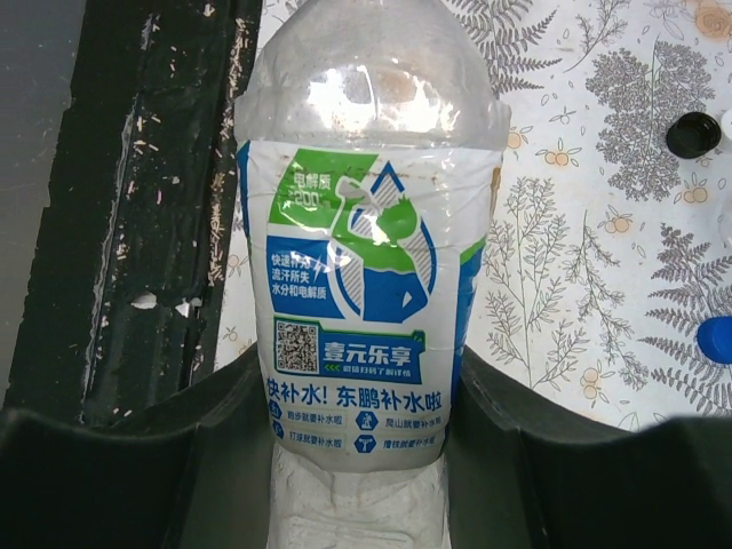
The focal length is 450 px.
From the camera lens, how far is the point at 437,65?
0.09 meters

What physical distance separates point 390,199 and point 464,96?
2.6cm

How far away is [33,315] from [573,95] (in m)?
0.42

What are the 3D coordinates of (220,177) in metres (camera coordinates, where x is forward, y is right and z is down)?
(0.340, -0.111, -0.077)

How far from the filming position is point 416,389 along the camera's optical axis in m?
0.09

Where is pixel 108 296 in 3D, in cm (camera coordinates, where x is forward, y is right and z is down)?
(31.2, -18.1, 1.2)

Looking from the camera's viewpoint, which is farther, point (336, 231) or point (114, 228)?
point (114, 228)

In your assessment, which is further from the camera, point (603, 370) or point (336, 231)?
point (603, 370)

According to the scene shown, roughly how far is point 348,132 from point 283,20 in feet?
1.07

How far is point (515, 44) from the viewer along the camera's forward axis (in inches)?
13.32

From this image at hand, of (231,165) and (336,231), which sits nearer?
(336,231)

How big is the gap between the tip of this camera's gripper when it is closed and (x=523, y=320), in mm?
178

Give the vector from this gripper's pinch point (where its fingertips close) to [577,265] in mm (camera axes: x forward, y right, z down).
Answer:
(151, 143, -28)

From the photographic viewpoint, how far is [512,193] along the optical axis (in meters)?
0.31

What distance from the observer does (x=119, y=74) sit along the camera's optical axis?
349 mm

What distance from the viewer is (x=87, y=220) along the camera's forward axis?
1.061ft

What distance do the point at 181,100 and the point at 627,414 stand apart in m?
0.39

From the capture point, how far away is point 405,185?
8.5 centimetres

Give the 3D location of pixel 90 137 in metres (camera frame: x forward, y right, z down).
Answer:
(0.338, -0.209, -0.108)

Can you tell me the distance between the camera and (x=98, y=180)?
0.33 m

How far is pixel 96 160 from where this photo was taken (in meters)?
0.33

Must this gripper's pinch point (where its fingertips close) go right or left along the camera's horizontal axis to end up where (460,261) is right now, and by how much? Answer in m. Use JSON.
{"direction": "right", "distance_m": 0.020}

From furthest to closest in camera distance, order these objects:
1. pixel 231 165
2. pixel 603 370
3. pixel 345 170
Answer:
1. pixel 231 165
2. pixel 603 370
3. pixel 345 170

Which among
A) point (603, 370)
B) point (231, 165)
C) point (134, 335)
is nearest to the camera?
point (603, 370)

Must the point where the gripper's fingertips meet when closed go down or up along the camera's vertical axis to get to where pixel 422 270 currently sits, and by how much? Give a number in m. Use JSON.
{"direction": "up", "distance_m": 0.021}

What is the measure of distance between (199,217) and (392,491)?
0.909ft
